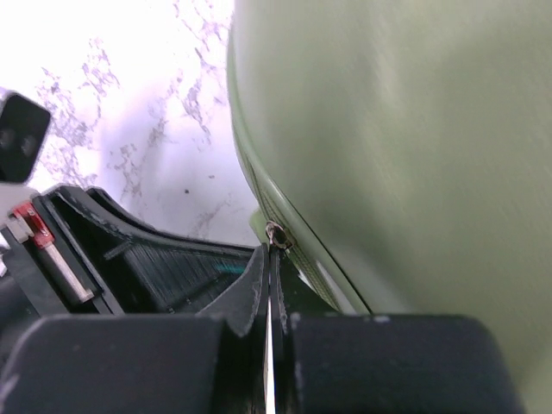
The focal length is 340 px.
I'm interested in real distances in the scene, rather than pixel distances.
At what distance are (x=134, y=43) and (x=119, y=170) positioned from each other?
106 mm

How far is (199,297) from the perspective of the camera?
0.526ft

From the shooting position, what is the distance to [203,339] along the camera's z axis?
0.034m

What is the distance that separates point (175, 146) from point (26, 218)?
13.9 cm

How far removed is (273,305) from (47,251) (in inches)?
4.47

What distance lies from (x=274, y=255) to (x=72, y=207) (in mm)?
95

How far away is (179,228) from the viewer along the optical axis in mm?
264

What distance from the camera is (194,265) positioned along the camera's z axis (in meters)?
0.162

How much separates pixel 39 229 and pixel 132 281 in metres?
0.045

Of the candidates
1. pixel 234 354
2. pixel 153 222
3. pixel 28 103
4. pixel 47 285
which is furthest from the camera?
pixel 153 222

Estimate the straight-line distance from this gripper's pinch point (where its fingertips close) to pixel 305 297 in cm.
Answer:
6.0

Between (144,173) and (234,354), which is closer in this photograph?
(234,354)

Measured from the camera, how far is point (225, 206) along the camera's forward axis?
26.7 centimetres

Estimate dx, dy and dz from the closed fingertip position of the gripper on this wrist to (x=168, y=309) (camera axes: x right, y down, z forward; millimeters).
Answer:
(-47, 26, 7)

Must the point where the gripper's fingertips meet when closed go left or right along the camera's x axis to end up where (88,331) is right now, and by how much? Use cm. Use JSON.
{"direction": "left", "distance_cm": 1.7}

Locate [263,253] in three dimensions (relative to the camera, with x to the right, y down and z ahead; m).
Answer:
(-0.004, 0.018, 0.133)

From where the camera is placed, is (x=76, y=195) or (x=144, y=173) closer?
(x=76, y=195)

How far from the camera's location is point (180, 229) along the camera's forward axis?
10.40 inches

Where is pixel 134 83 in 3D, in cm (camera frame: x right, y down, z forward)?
(-11.3, -10.1, 27.1)

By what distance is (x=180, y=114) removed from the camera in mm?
271

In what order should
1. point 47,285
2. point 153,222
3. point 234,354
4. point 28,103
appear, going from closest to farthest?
point 234,354 → point 47,285 → point 28,103 → point 153,222

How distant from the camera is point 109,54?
27.2 centimetres

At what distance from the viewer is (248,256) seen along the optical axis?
6.69 inches

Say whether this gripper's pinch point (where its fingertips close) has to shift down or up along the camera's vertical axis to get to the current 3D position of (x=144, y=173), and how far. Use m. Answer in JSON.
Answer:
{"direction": "up", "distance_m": 0.048}

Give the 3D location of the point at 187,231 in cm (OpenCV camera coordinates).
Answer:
(-6.8, 1.9, 26.5)

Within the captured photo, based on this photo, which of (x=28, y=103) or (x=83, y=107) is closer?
(x=28, y=103)

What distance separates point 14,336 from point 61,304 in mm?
27
